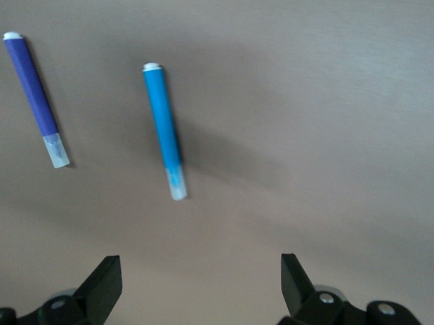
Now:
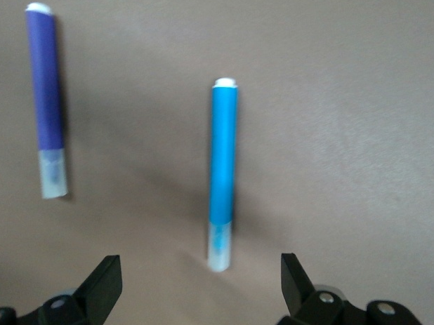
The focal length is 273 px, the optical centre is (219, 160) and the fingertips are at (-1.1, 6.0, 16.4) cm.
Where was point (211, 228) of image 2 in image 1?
[167, 171]
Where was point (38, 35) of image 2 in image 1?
[17, 55]
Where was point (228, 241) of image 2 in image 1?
[181, 176]
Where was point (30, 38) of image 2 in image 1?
[13, 59]
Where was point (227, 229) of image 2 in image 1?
[178, 168]
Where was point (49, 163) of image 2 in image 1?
[52, 144]
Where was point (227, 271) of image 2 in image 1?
[187, 198]
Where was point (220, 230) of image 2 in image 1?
[173, 172]
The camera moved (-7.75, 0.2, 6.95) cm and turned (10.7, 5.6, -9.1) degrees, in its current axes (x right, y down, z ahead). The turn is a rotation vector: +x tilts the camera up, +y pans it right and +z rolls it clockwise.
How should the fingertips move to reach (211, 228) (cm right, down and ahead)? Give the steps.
In image 1: (167, 171)
Lens distortion: small
Without the rotation = (167, 171) rotated by (-10.7, -5.6, 9.1) degrees = (132, 213)
Disparity in x = 132 − 211 = -79 px
Pixels from centre = 132 − 219 = -87 px
Depth = (focal length × move right − pixels from centre × move ahead) / disparity = (273 × (-7.75) − (-87) × 6.95) / (-79) = (-2115.75 − (-604.65)) / (-79) = -1511.1 / (-79) = 19.1 cm
Right of the camera = (x − centre x) × depth / focal length = (211 − 219) × 19.1 / 273 = -0.6 cm
Down from the camera = (y − centre y) × depth / focal length = (228 − 160) × 19.1 / 273 = 4.8 cm
From the fingertips = (right, down, depth) − fingertips = (-0.6, 4.8, 19.1) − (-1.1, 6.0, 16.4) = (0.5, -1.2, 2.7) cm
Would the fingertips close on that exact spot? no
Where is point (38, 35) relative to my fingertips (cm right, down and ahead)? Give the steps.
In image 1: (17, 55)
Lens distortion: small
Without the rotation = (17, 55) rotated by (-10.7, -5.6, 9.1) degrees = (4, 72)
Disparity in y = 72 − 35 = 37 px
Pixels from centre = 72 − 160 = -88 px
Depth = (focal length × move down − pixels from centre × move ahead) / disparity = (273 × 0.2 − (-88) × 6.95) / 37 = (54.6 − (-611.6)) / 37 = 666.2 / 37 = 18.0 cm
Right of the camera ≈ -12.1 cm
Down from the camera ≈ -8.4 cm
From the fingertips = (right, down, depth) − fingertips = (-12.1, -8.4, 18.0) − (-1.1, 6.0, 16.4) = (-11.0, -14.4, 1.6) cm
Would the fingertips close on that exact spot? no
